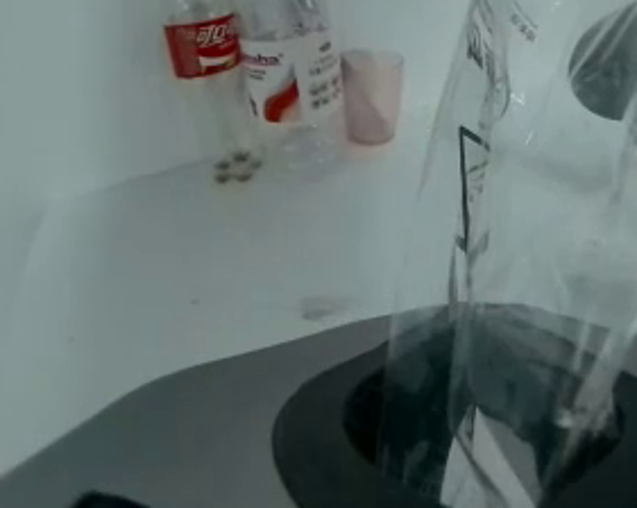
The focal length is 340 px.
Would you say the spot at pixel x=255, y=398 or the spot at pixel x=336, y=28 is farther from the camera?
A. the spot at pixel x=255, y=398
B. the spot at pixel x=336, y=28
B

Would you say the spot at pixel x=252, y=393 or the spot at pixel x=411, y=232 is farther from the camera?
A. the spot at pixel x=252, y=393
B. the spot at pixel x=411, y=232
B

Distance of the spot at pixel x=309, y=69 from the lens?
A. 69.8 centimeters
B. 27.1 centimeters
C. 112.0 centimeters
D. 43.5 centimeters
B

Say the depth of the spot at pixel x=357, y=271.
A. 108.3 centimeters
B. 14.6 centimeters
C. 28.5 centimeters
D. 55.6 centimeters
C

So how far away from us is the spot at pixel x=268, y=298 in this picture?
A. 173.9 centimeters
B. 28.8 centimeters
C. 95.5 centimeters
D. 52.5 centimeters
B

